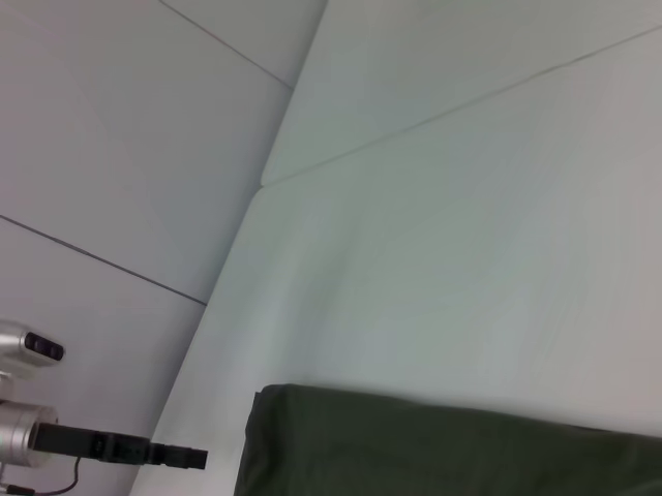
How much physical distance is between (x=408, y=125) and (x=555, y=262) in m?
0.30

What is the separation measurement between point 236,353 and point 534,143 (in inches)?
17.98

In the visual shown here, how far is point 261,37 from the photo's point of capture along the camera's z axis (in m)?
1.06

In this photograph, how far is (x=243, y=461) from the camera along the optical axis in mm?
597

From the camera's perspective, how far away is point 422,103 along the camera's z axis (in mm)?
662

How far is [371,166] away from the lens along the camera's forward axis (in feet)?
2.28

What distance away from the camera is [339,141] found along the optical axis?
80.0cm

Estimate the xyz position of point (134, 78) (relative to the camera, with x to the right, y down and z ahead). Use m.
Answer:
(-0.302, -0.257, 0.942)

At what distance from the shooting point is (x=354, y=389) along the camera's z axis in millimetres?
530

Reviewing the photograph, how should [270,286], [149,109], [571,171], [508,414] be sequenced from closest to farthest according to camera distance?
[508,414], [571,171], [270,286], [149,109]

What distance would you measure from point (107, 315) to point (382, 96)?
0.49m

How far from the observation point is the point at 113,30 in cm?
93.0

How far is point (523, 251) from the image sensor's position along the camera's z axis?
438 millimetres

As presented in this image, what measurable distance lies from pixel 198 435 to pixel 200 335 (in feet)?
0.61

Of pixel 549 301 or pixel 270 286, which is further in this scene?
pixel 270 286

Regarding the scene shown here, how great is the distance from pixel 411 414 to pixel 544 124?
0.24m

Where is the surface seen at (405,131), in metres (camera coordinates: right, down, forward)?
(0.073, -0.126, 0.665)

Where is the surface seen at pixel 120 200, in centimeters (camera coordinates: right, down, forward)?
(-31.6, -7.2, 92.0)

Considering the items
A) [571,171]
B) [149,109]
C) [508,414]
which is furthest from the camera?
[149,109]

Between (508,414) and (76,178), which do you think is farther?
(76,178)

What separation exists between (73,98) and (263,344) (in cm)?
46.5

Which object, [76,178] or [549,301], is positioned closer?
[549,301]

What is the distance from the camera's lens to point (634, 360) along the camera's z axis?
334 mm
